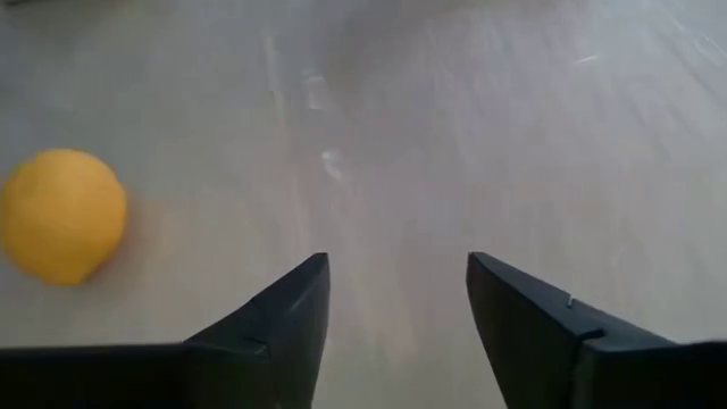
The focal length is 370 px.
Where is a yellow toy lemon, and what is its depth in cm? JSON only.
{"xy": [64, 194], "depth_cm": 19.6}
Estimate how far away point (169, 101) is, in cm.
28.6
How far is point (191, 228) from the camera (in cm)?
23.5
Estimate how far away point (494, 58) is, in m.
0.268
